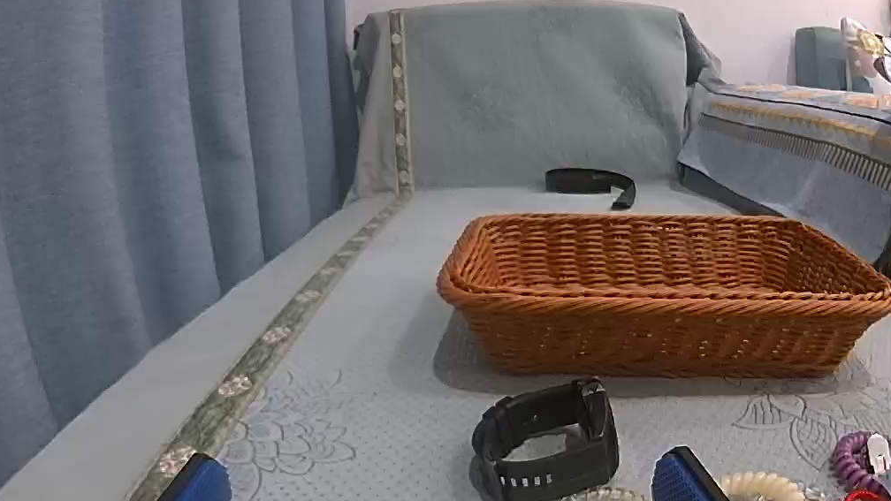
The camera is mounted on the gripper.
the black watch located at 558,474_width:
61 mm.
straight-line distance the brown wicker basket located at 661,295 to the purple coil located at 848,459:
132 mm.
